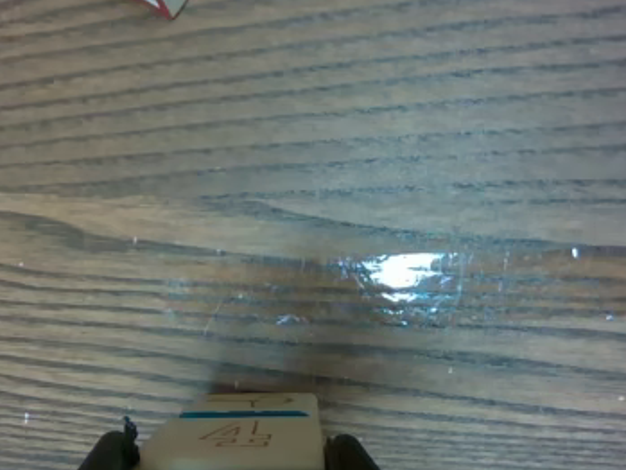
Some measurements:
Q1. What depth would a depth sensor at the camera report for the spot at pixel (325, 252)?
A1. In camera coordinates, the spot at pixel (325, 252) has a depth of 6.2 inches.

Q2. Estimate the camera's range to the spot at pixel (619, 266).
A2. The spot at pixel (619, 266) is at a depth of 6.1 inches.

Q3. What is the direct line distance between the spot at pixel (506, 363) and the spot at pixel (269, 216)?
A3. The spot at pixel (506, 363) and the spot at pixel (269, 216) sit about 2.8 inches from each other.

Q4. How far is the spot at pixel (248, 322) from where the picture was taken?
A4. Measured from the camera, the spot at pixel (248, 322) is 6.1 inches away.

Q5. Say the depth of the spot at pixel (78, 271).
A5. The distance between the lens and the spot at pixel (78, 271) is 6.3 inches.

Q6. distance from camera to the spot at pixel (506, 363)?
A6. The range from the camera to the spot at pixel (506, 363) is 6.0 inches.

